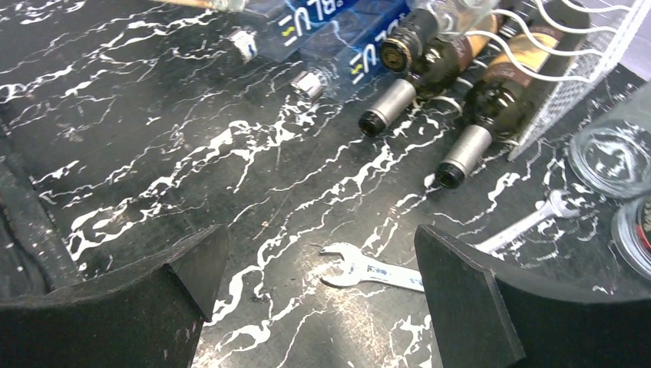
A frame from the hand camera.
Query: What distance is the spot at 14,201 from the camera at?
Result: 33.3 cm
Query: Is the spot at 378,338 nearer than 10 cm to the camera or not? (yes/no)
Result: no
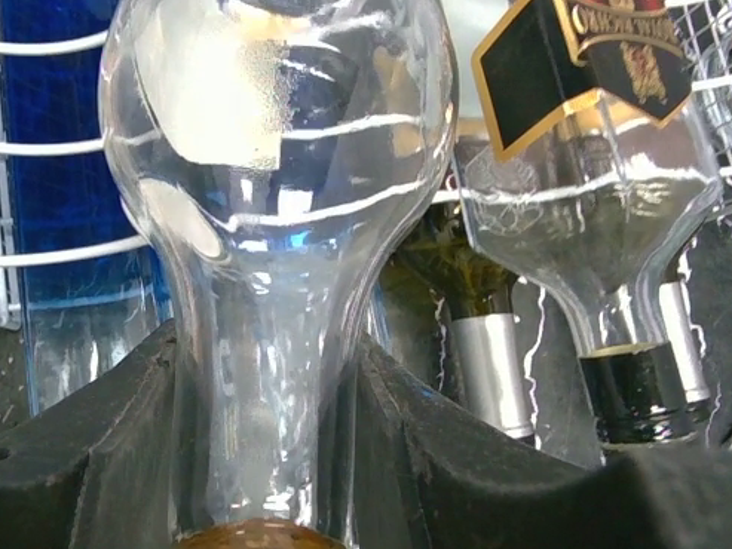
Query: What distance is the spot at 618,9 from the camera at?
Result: 21.0 cm
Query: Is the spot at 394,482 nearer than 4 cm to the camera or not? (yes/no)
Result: no
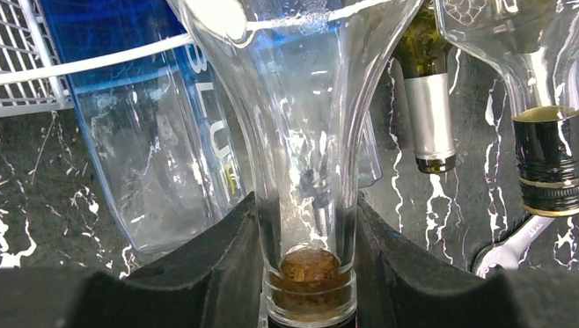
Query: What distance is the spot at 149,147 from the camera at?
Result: 19.2 cm
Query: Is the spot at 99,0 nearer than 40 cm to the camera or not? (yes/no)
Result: yes
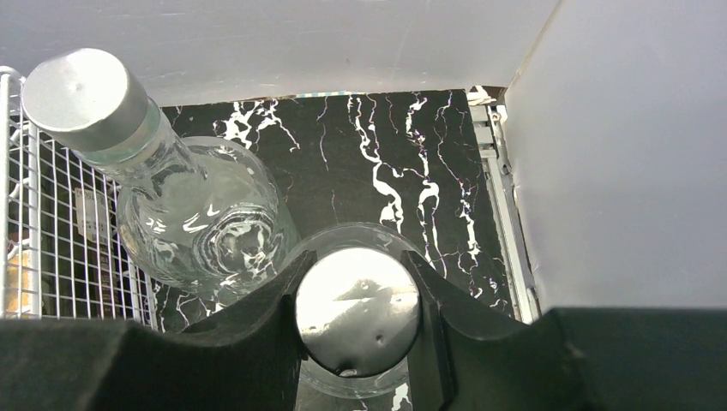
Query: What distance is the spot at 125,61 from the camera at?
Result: 35.4 cm
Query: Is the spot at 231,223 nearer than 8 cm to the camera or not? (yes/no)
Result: no
